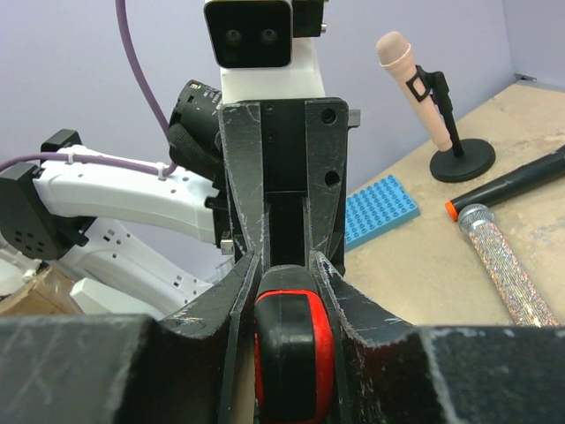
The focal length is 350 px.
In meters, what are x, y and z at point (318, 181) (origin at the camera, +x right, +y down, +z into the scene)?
(0.014, -0.018, 0.174)

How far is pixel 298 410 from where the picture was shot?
0.076m

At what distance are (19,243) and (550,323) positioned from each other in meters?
0.580

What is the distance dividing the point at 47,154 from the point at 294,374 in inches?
14.52

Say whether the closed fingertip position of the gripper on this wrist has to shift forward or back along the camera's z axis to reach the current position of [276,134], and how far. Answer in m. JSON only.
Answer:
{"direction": "forward", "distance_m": 0.042}

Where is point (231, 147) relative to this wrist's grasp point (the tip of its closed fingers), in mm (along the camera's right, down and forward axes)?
(-28, -53, 27)

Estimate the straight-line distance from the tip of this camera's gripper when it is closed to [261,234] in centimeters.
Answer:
1.9

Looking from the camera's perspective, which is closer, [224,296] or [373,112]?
[224,296]

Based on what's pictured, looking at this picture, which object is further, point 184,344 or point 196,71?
point 196,71

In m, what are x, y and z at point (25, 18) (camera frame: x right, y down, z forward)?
(-0.411, -0.309, 0.534)

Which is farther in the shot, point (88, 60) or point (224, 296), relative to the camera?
point (88, 60)

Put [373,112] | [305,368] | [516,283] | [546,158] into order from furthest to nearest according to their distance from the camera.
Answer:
[373,112] > [546,158] > [516,283] > [305,368]

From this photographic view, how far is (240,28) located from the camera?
0.171 m

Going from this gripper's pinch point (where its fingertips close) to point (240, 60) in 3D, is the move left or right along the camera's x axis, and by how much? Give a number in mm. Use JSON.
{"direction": "left", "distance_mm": 25}

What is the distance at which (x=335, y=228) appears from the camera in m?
0.169

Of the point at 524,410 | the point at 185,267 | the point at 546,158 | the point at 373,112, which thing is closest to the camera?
the point at 524,410

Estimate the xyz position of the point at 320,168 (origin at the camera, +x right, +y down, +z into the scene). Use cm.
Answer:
(1.5, -2.5, 17.5)

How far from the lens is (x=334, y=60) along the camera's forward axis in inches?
26.45

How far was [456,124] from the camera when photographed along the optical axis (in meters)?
0.754

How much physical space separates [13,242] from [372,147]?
66.6 cm

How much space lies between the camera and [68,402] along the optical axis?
29 millimetres

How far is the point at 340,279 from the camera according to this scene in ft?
0.354

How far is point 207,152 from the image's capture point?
0.901 ft

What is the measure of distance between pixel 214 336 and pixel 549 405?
4.7cm

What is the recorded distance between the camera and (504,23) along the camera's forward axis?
0.730 m

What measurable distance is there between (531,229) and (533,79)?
0.447m

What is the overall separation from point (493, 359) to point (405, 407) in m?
0.014
